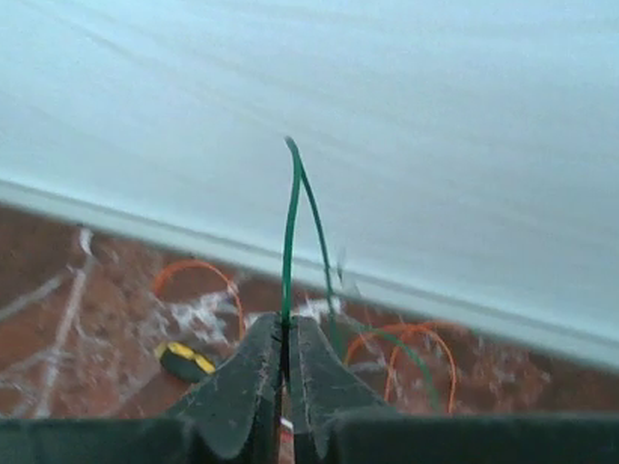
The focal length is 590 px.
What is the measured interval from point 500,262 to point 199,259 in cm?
27.3

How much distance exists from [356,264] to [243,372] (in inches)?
17.96

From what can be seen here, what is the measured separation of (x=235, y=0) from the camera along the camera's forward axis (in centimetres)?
36.2

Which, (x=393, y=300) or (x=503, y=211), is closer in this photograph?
(x=503, y=211)

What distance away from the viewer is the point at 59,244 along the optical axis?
22.10 inches

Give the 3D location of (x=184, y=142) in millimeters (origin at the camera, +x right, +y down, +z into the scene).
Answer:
(-102, -73, 480)

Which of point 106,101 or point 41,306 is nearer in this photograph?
point 106,101

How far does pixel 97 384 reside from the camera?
48.4 cm

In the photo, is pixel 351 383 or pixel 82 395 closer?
pixel 351 383

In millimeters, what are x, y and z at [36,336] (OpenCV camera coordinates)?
(-239, 92, 505)

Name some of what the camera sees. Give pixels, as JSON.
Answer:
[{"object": "thin green wire", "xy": [289, 235]}]

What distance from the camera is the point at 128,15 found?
39.3cm

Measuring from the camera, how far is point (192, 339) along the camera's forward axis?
0.513 meters

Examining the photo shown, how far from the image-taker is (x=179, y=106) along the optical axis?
1.471 ft

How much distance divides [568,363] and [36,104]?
51.2cm

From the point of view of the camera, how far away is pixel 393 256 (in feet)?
1.741

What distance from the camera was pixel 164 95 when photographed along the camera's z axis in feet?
1.456

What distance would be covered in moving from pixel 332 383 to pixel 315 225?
430 millimetres
